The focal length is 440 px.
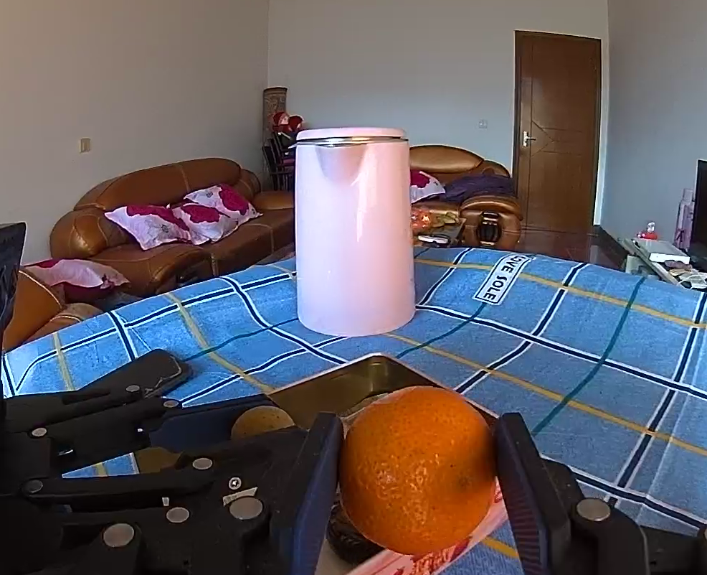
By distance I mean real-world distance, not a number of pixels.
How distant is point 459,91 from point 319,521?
4.467m

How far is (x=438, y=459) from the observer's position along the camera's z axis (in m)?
0.098

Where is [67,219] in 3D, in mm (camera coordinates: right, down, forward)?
(-1708, -415, 2185)

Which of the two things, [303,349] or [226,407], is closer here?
[226,407]

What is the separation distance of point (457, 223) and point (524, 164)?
157.1 cm

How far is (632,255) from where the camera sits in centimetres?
211.6

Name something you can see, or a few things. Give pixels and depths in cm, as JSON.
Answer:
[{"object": "bumpy orange", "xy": [416, 479], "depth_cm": 9.6}]

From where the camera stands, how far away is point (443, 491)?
9.5 cm

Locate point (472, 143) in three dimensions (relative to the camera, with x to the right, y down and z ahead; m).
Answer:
(1.145, -1.440, 4.089)

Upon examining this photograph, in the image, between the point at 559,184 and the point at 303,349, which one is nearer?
the point at 303,349

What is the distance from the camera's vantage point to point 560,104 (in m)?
3.760

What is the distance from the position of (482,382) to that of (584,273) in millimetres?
202

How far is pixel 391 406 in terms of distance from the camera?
11.1cm

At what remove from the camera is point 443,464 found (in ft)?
0.320

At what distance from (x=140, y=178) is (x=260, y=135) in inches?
78.35

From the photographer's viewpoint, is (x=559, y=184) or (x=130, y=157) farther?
(x=559, y=184)

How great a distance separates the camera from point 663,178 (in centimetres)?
238.1

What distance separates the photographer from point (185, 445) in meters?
0.169
